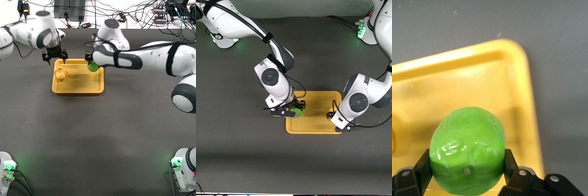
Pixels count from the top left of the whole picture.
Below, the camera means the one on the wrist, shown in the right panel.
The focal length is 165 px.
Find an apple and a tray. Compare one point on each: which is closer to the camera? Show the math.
Apple: pixel (466, 155), depth ≈ 13.8 cm
Tray: pixel (466, 83), depth ≈ 26.9 cm
Compare the depths: 13.8 < 26.9
Closer: apple
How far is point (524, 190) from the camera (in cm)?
8.8
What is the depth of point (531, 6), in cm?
23.5
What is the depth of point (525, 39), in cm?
24.2
